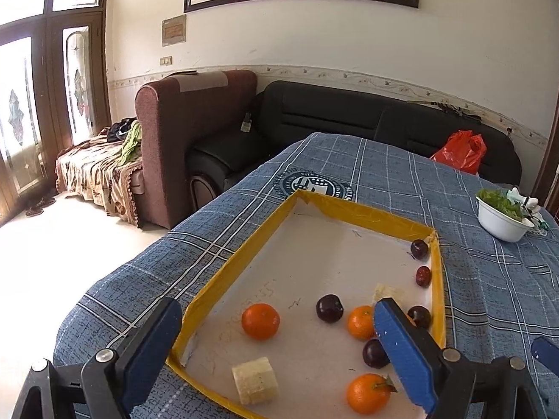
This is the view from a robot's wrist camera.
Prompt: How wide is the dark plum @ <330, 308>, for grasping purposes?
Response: ~1.1 in

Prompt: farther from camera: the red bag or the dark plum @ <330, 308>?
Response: the red bag

